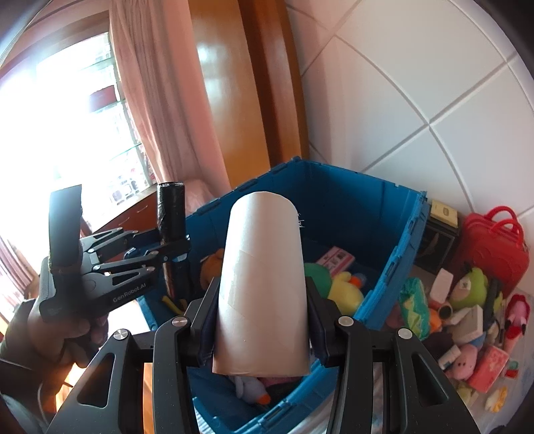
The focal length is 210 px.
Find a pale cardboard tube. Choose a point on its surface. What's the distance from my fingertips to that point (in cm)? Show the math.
Where the fingertips would meet: at (264, 284), depth ≈ 12.9 cm
Pale cardboard tube: at (262, 320), depth ≈ 8.1 cm
Ahead = object depth - fingertip depth = 8.1 - 12.9 = -4.8 cm
Right of the fingertips ≈ -0.1 cm
Down from the fingertips ≈ 0.3 cm
Total distance = sqrt(ahead^2 + right^2 + down^2) = sqrt((-4.8)^2 + (-0.1)^2 + 0.3^2) = 4.8 cm
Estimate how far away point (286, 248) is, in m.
0.105
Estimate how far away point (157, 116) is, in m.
1.037
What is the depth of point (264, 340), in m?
0.077
